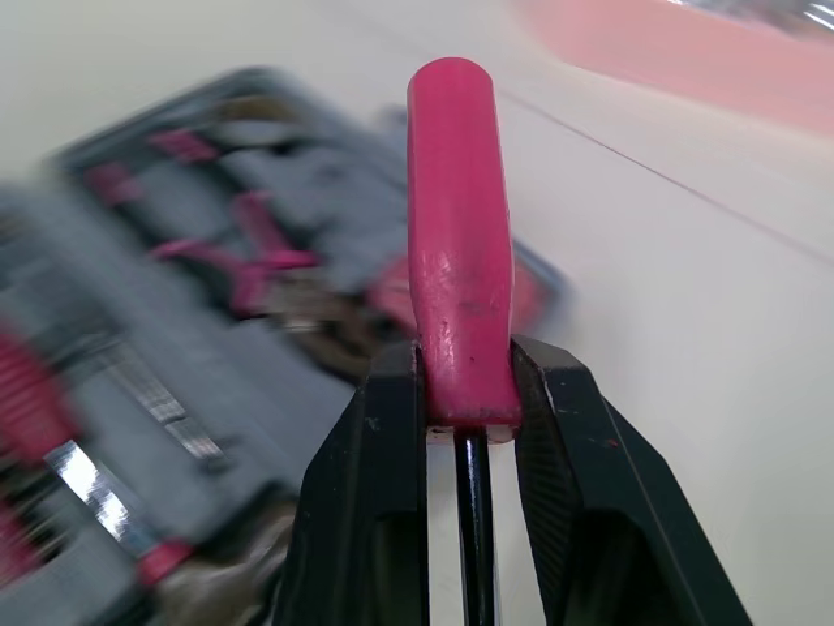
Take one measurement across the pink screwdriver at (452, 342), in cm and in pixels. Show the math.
Actual span ~ 1.6 cm
Edges: (420, 345), (508, 339)
Apparent span = sqrt((508 - 420)**2 + (345 - 339)**2) = 88 px
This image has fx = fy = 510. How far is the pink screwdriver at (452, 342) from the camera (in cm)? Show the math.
Depth = focal length * actual span / apparent span = 510 * 1.6 / 88 = 9.3 cm
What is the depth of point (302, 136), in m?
0.248
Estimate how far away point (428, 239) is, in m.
0.096
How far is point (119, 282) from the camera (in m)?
0.187
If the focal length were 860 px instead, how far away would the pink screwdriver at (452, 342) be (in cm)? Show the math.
Depth = focal length * actual span / apparent span = 860 * 1.6 / 88 = 15.6 cm
